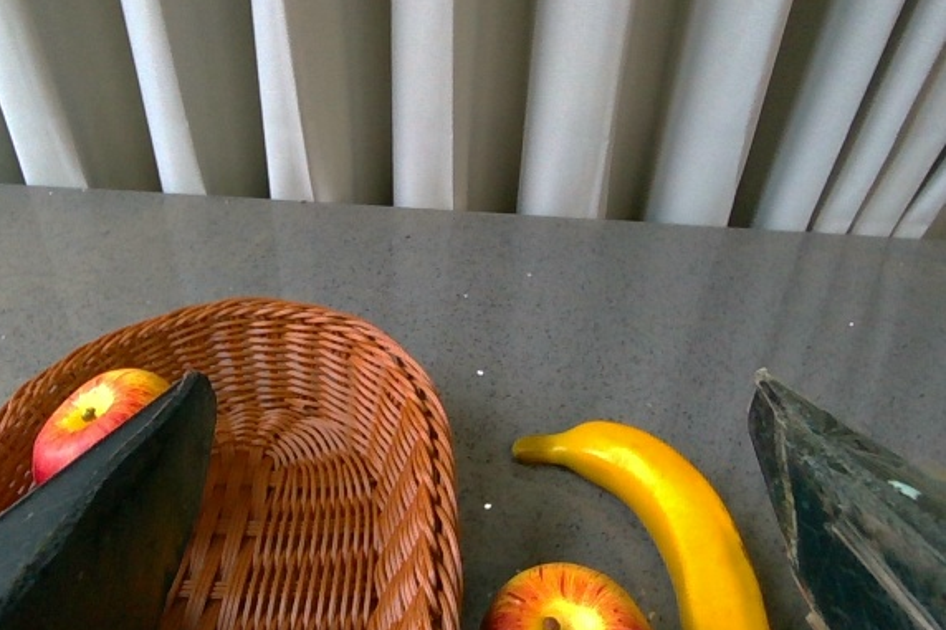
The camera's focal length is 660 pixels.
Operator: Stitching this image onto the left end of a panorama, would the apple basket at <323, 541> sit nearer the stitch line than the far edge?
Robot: no
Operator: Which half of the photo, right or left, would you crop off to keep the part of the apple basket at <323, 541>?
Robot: right
